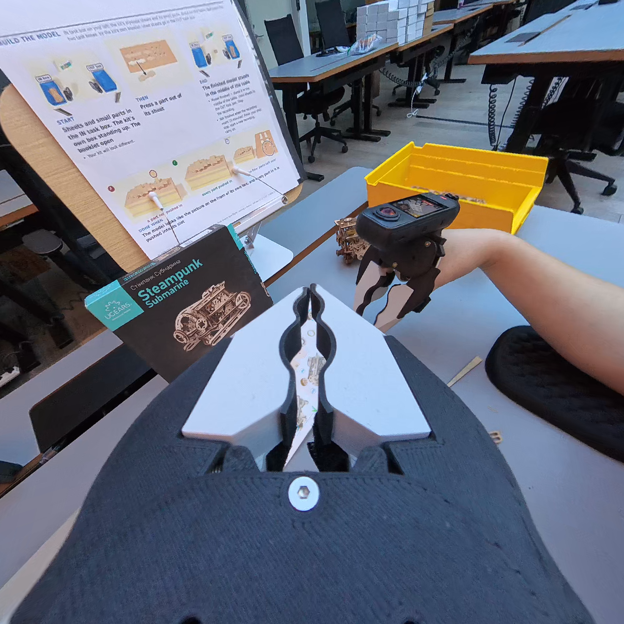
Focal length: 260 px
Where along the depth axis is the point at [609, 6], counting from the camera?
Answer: Measured from the camera, the point at [609, 6] is 1706 mm away.
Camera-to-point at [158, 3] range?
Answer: The image puts the point at [158, 3] at a depth of 312 mm.
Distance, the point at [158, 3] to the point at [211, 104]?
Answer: A straight line from the point at [158, 3] to the point at [211, 104] would be 103 mm long.
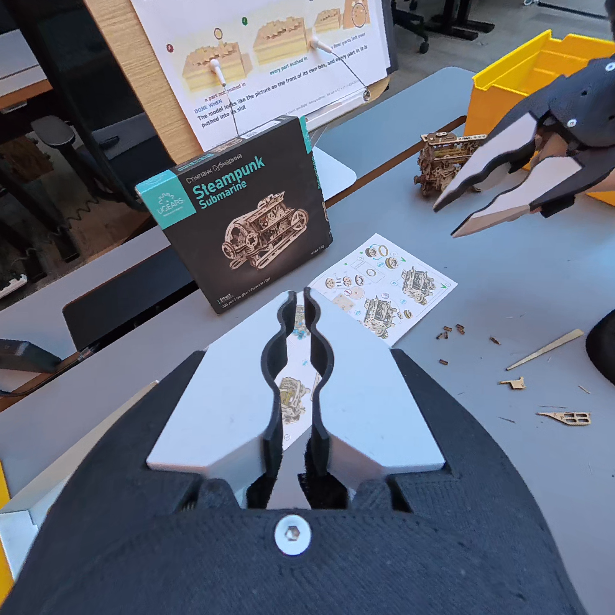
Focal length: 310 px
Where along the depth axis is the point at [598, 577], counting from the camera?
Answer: Measured from the camera, the point at [598, 577] is 247 mm away.
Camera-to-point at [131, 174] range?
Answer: The image puts the point at [131, 174] at a depth of 1121 mm.
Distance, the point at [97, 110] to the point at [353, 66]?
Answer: A straight line from the point at [97, 110] to the point at [353, 66] would be 939 mm long.
